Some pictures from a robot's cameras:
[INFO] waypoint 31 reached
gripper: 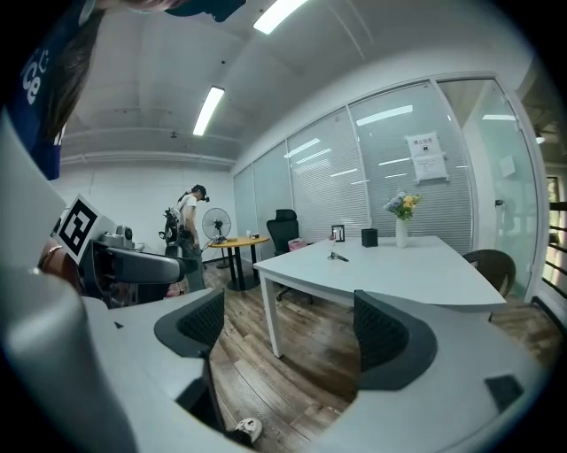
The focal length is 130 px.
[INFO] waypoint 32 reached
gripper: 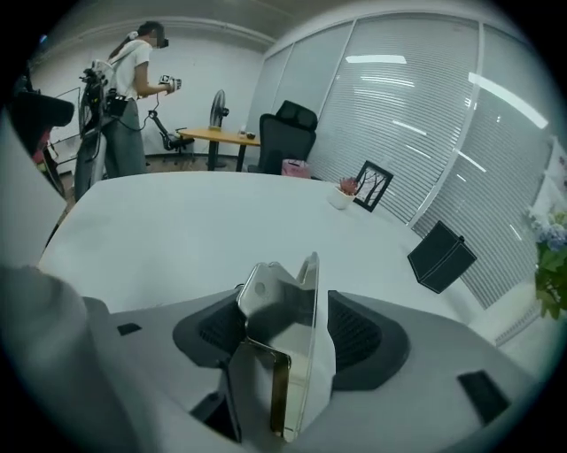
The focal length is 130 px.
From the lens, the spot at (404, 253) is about 0.27 meters away.
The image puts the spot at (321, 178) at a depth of 1.11 meters.
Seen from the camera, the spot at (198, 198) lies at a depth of 0.20 meters.
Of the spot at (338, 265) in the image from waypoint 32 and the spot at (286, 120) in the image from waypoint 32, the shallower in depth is the spot at (338, 265) in the image from waypoint 32.
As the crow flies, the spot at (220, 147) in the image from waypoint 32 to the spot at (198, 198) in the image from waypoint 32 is 3.31 meters.
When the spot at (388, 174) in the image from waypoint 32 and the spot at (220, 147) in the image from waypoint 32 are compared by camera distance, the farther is the spot at (220, 147) in the image from waypoint 32.
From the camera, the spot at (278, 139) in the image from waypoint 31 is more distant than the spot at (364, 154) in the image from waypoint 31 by 0.93 meters.
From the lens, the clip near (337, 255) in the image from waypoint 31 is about 0.70 meters away.
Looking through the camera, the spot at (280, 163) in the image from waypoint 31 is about 2.20 meters away.
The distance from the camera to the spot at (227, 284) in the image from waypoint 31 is 2.05 meters.
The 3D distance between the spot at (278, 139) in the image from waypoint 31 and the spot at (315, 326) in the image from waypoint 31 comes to 2.78 meters.
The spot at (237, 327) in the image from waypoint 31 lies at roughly 1.07 meters from the camera.
